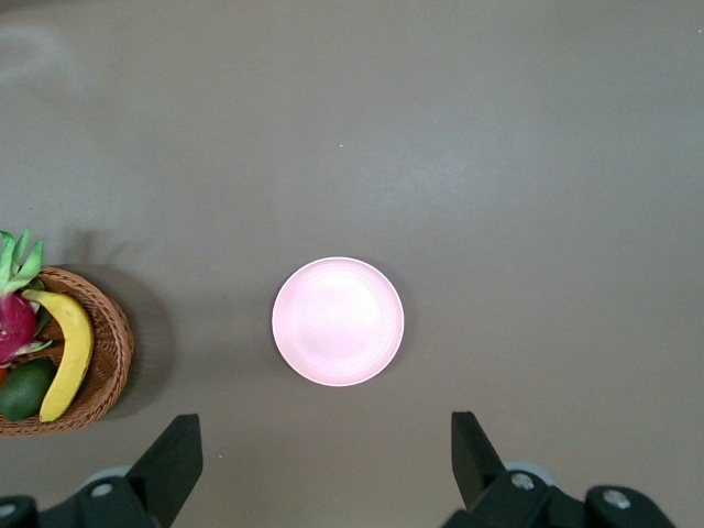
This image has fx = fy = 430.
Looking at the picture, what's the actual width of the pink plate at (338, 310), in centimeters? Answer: It's about 19.6 cm across.
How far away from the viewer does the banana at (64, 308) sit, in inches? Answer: I'd estimate 23.8 in.
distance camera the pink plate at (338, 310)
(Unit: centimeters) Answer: 65.6 cm.
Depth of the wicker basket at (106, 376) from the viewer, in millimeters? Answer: About 657 mm.
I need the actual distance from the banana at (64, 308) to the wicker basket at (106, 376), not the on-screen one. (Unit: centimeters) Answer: roughly 12.7 cm
